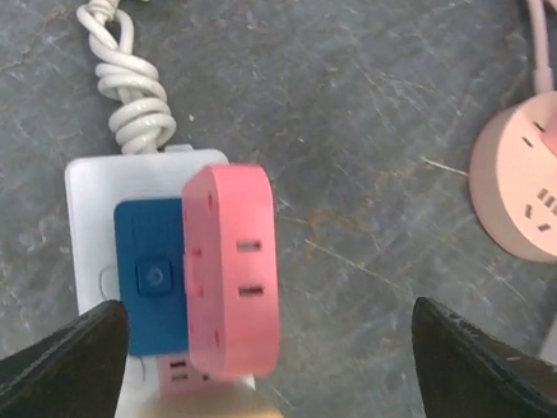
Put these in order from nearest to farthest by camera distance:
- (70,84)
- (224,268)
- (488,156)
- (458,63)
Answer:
1. (224,268)
2. (70,84)
3. (488,156)
4. (458,63)

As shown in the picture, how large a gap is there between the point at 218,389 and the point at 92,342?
0.478 feet

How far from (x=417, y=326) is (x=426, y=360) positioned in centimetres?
1.2

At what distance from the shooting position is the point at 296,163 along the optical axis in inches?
12.45

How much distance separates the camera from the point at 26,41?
290mm

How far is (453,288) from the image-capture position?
0.33 meters

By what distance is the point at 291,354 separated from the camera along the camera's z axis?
0.987 ft

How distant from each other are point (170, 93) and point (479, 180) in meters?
0.19

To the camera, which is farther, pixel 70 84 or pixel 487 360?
pixel 70 84

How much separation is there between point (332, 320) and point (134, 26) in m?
0.20

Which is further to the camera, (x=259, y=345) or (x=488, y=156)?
(x=488, y=156)

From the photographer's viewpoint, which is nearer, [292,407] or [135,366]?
[135,366]

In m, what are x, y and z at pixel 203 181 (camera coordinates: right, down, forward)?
(-0.024, -0.008, 0.174)

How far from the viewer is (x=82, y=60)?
0.970ft

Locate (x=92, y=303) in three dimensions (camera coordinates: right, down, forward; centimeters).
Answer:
(-8.7, 4.4, 25.4)

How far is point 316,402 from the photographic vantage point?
30.0 centimetres

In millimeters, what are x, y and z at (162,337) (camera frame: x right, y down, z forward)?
(-43, 47, 201)

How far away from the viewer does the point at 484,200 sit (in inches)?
12.81

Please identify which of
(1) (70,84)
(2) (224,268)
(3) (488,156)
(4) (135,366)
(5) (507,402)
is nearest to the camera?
(5) (507,402)

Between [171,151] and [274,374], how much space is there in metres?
0.13

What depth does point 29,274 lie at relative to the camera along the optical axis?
0.28m

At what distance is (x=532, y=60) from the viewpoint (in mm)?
364

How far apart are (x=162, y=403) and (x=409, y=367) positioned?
0.15m
